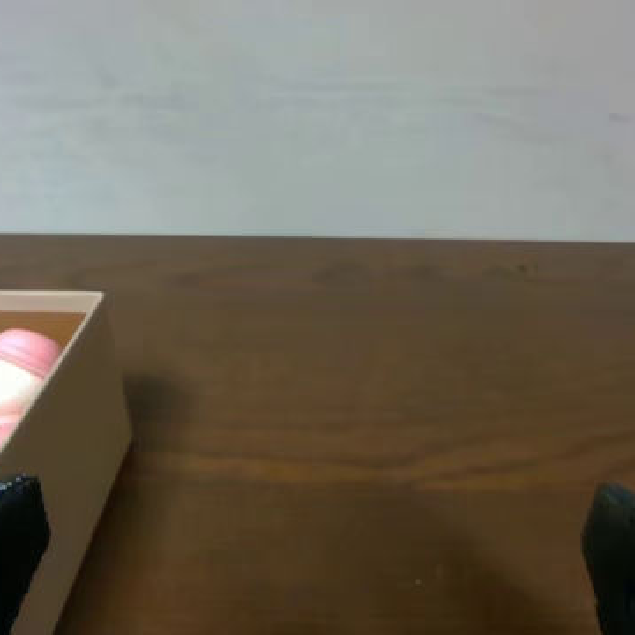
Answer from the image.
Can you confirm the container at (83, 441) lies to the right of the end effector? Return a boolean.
false
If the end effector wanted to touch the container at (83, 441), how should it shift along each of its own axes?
10.9 centimetres left, then 9.9 centimetres down, then 15.3 centimetres forward
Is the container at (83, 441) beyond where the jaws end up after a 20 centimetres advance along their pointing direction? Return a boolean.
false
